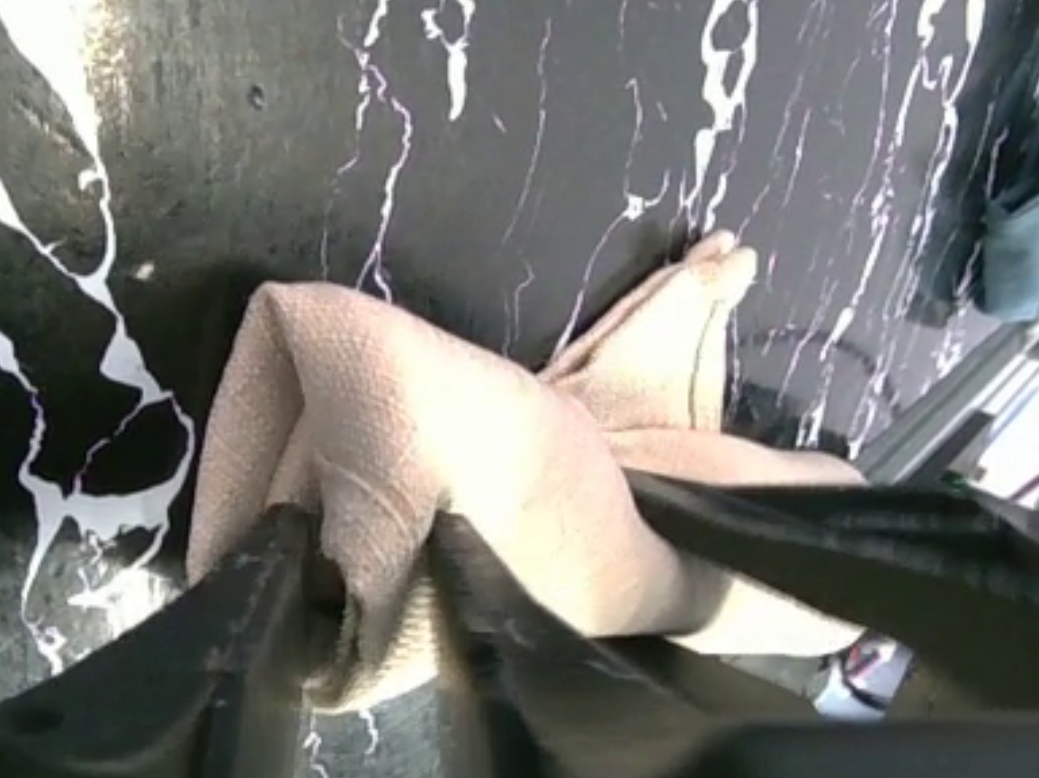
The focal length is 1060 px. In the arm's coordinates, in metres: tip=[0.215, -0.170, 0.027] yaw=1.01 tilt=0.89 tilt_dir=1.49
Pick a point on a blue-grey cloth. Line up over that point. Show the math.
Blue-grey cloth: at (1032, 241)
Where the gripper would land: (272, 478)
Gap right in the image ≈ 0.399 m
Gap up in the image ≈ -0.061 m, ignoring height (the point only appears above the landing spot because of the viewpoint)
Image right, in the arm's axes = (cos(yaw), sin(yaw)) = (cos(1.01), sin(1.01)) = (0.532, 0.847)
Image up, in the arm's axes = (-sin(yaw), cos(yaw)) = (-0.847, 0.532)
Move = gap right · image right + gap up · image up = 0.399 · (0.532, 0.847) + (-0.061) · (-0.847, 0.532) = (0.264, 0.306) m
Target = tip + move = (0.215, -0.170) + (0.264, 0.306) = (0.479, 0.136) m
Distance to move = √(0.264² + 0.306²) = 0.404 m
Lined up to begin with (within 0.02 m)? 0.404 ≥ 0.02, so no
